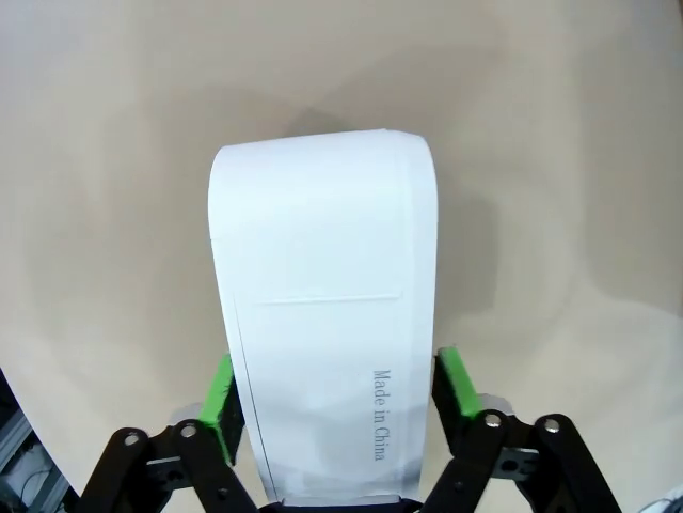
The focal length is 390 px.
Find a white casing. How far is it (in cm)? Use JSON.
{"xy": [323, 219], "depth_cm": 7.8}
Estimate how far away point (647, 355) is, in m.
0.177
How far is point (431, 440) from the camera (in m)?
0.185
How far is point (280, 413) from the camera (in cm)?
9.1
